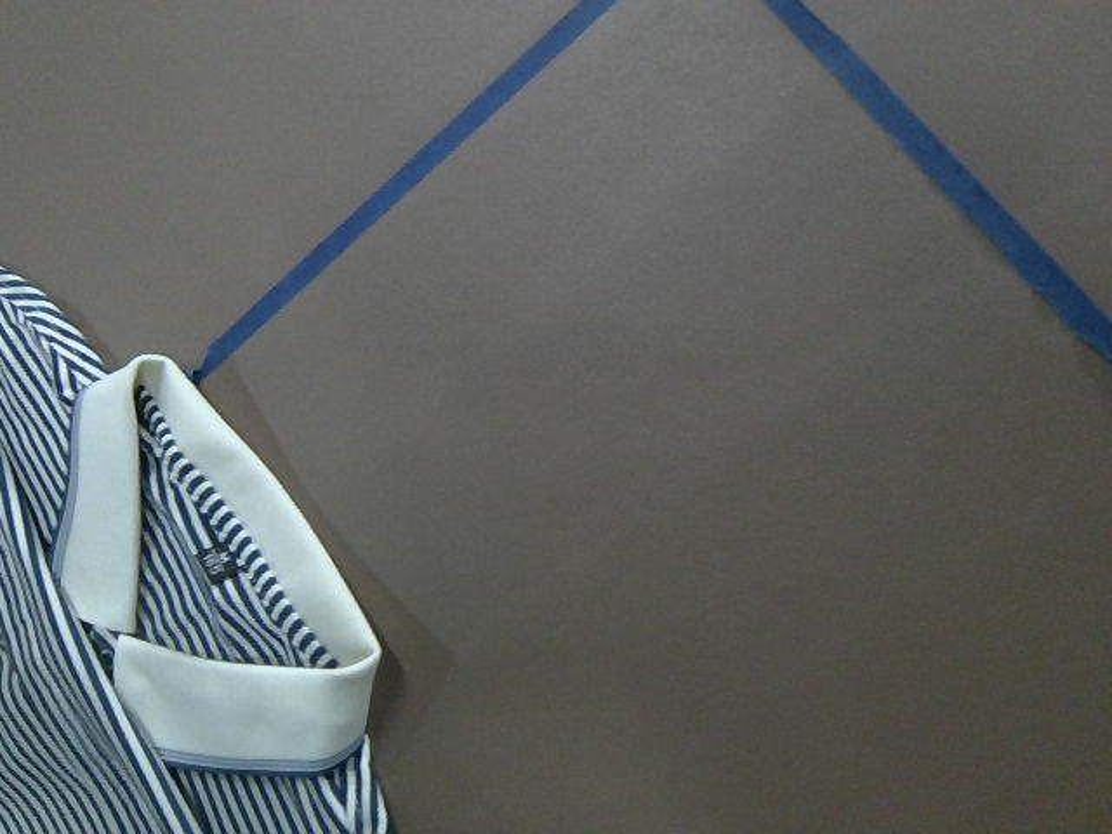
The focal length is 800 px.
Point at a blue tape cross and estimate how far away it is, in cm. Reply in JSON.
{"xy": [1032, 261], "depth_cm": 24.1}
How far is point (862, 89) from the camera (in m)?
0.26
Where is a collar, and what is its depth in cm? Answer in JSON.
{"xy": [211, 713], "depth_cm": 31.7}
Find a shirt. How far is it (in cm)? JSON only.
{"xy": [191, 652], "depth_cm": 33.3}
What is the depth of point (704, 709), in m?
0.26
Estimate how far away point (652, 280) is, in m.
0.28
